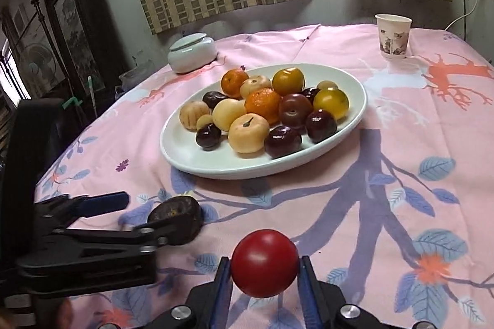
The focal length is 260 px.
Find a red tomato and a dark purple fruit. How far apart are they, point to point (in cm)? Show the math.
Red tomato: at (264, 261), depth: about 10.9 cm
Dark purple fruit: at (285, 141), depth: about 23.4 cm
Offset in the image plane: about 8.3 cm
Depth offset = 23.4 - 10.9 = 12.5 cm
Total distance = sqrt(offset in the image plane^2 + depth offset^2) = sqrt(8.3^2 + 12.5^2) = 15.0 cm
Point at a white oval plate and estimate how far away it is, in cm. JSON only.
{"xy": [176, 143], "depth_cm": 30.6}
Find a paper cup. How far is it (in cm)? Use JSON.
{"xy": [393, 27], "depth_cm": 34.4}
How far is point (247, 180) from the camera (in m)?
0.246
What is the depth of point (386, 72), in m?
0.349
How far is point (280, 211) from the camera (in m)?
0.214
